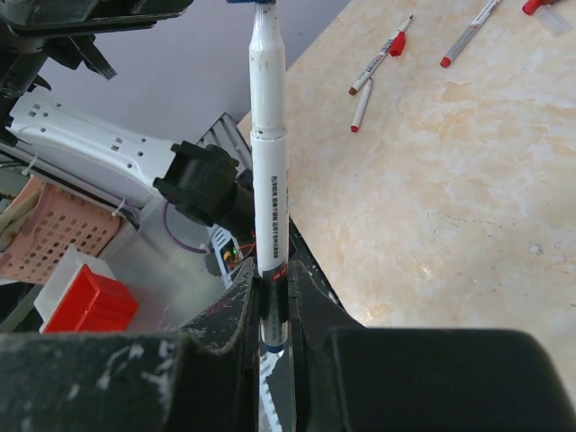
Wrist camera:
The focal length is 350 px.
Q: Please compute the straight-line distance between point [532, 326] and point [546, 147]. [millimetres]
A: 158
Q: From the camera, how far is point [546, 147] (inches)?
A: 12.1
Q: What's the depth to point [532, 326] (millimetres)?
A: 261
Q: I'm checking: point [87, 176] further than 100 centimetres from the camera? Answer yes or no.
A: no
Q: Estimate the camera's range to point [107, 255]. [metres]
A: 0.789
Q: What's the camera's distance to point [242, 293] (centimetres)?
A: 10.5
